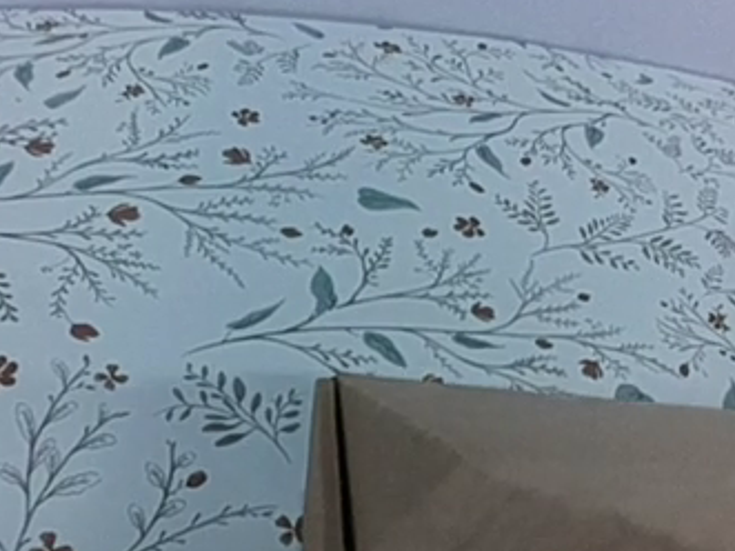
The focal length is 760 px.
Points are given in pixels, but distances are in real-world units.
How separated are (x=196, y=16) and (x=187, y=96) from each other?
11.2cm

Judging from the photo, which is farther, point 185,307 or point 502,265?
point 502,265

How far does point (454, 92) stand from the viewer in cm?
48.8

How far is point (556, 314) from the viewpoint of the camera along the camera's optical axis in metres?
0.351

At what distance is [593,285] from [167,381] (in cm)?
21.4

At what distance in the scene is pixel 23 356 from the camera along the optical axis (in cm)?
27.7

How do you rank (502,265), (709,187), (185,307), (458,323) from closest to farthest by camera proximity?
1. (185,307)
2. (458,323)
3. (502,265)
4. (709,187)

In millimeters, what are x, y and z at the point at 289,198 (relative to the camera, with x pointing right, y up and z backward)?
(-39, 38, -375)

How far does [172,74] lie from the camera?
1.452 ft

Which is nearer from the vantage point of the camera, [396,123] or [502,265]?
[502,265]

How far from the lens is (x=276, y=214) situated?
14.40 inches

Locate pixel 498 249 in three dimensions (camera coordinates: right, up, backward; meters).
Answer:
(0.066, 0.013, -0.377)

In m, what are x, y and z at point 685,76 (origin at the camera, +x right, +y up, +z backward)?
(0.274, 0.175, -0.605)

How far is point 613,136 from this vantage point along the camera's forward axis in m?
0.492

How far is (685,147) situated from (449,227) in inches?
9.18

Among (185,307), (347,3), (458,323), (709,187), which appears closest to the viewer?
(185,307)

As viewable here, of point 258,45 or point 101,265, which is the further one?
point 258,45

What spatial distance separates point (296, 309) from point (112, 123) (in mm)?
166

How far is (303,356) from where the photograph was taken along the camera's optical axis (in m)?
0.304

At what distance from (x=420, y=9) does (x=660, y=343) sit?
32.0 cm

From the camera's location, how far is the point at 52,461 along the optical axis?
247 mm

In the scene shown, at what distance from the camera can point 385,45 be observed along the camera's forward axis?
1.703 ft

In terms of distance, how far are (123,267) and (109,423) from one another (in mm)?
82
